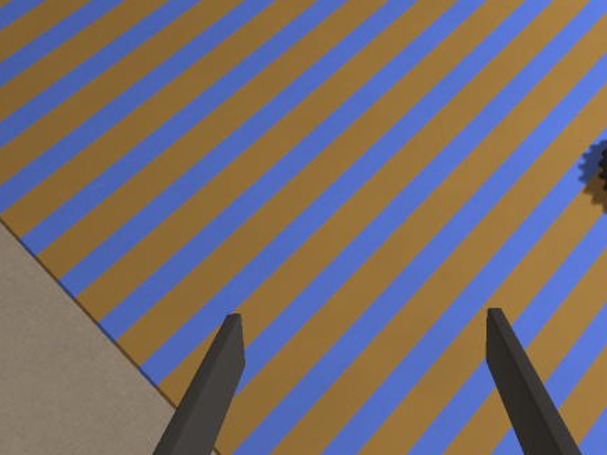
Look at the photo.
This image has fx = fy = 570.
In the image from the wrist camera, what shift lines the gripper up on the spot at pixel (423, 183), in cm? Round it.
right by 3 centimetres; up by 0 centimetres
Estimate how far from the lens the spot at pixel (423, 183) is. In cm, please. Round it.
roughly 32 centimetres
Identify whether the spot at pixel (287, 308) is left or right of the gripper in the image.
left
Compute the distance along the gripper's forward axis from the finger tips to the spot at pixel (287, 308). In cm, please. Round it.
roughly 13 centimetres
